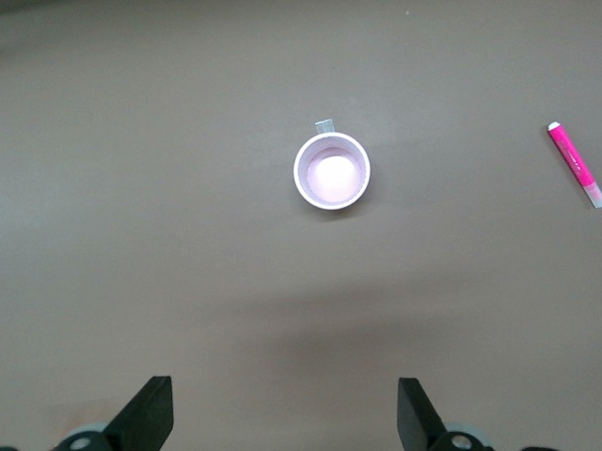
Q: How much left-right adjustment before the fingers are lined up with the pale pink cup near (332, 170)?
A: Maybe 4.0 cm to the right.
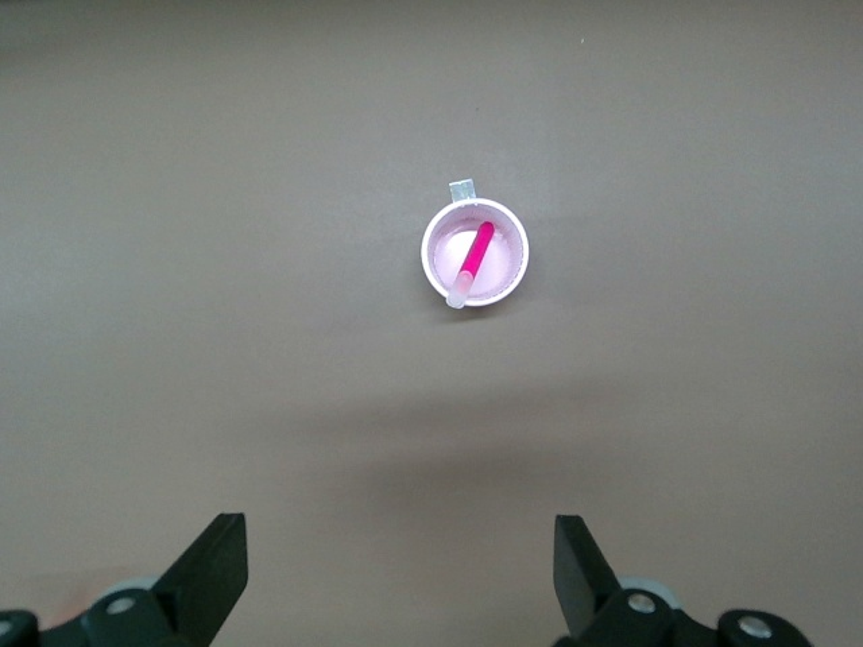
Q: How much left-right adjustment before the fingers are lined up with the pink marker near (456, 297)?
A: Maybe 2.8 cm to the right.
